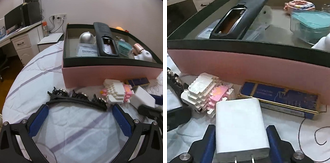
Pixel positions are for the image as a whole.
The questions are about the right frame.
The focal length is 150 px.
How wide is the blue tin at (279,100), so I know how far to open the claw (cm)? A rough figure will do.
about 2 cm
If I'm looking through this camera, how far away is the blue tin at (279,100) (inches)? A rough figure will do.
about 5 in
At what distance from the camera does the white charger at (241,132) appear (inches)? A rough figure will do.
about 4 in
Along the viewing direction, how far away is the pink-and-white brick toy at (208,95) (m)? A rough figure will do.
about 0.14 m
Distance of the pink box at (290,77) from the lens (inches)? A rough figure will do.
about 5 in
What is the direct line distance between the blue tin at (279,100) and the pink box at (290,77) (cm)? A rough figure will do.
about 2 cm
